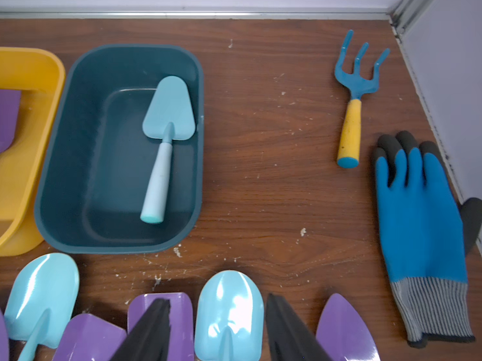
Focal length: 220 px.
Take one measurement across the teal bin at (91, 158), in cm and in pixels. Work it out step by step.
True size ≈ 25.4 cm
Opposite edges: (117, 254), (123, 44)
Size in the image = √((123 − 117)² + (254 − 44)²) = 210 px
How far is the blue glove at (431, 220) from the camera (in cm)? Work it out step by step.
True size ≈ 24.1 cm
Opposite edges: (424, 141), (443, 341)
Size in the image = √((443 − 424)² + (341 − 141)²) = 201 px
Depth = focal length × true size / size in the image = 220 × 24.1 / 201 = 26.4 cm
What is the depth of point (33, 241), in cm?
24.9
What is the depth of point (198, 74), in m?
0.280
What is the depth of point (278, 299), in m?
0.085
